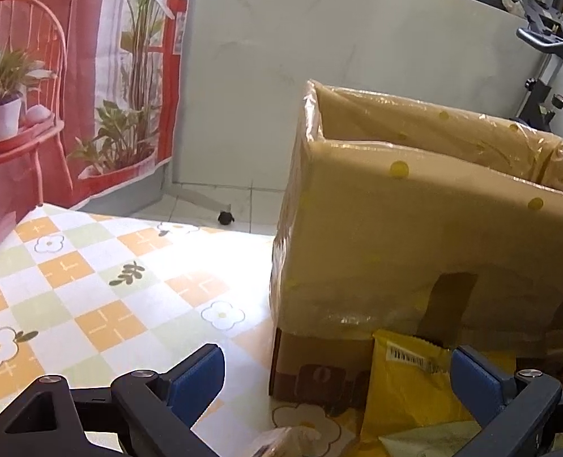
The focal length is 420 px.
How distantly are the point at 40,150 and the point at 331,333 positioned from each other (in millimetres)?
966

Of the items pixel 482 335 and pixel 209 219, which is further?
pixel 209 219

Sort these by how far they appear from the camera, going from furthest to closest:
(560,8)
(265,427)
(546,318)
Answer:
(560,8)
(265,427)
(546,318)

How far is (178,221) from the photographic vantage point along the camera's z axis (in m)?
1.502

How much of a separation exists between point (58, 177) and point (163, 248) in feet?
2.364

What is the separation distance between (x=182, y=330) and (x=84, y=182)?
3.000ft

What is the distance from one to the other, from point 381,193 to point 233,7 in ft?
4.848

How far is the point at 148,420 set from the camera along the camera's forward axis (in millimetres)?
76

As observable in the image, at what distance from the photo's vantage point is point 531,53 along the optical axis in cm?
150.5

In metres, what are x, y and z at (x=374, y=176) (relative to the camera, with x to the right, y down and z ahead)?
(0.050, -0.029, 0.226)

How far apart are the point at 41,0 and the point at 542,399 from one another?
108.6cm

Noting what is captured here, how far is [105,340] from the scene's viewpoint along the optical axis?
0.360m

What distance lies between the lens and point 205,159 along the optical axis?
172.5 centimetres

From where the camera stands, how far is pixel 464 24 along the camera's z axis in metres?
1.468

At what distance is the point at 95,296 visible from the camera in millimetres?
407

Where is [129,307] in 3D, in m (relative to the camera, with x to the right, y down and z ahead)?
(-0.155, 0.077, 0.403)

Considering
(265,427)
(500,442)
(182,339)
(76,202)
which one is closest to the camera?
(500,442)

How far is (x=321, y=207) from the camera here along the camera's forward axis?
0.239 m

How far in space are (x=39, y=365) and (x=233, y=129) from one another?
1449 millimetres

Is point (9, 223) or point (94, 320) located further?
point (9, 223)

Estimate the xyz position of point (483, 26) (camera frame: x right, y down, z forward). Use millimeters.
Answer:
(804, -858, 1467)

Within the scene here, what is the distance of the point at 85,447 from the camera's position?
0.212 ft
